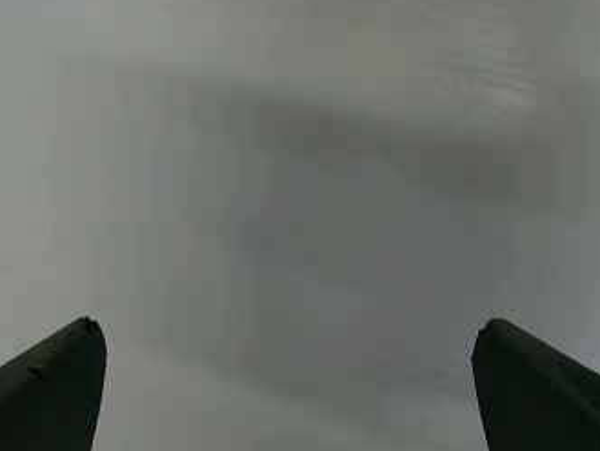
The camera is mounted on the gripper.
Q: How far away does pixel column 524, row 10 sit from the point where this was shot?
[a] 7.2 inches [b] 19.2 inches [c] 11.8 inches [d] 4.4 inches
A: a
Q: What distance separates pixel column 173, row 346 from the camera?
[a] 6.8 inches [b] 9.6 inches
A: b
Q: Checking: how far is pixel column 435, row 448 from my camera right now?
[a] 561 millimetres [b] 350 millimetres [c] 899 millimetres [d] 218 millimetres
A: d
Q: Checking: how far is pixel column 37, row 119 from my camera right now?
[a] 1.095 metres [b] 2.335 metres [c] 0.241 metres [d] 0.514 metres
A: c
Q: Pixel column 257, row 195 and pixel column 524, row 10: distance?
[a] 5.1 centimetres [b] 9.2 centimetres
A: b
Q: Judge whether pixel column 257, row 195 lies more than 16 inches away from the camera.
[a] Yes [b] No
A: b
